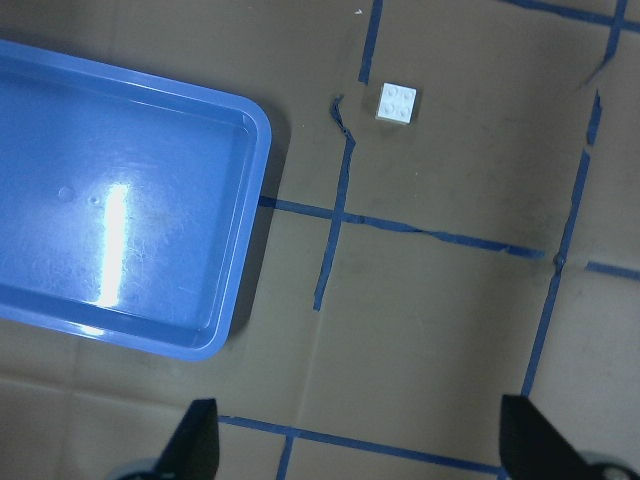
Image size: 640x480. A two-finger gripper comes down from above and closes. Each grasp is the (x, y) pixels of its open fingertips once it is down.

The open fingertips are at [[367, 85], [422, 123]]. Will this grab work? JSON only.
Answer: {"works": true}

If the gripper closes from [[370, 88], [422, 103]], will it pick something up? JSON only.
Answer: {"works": true}

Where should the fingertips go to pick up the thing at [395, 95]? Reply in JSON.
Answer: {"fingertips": [[368, 99], [420, 111]]}

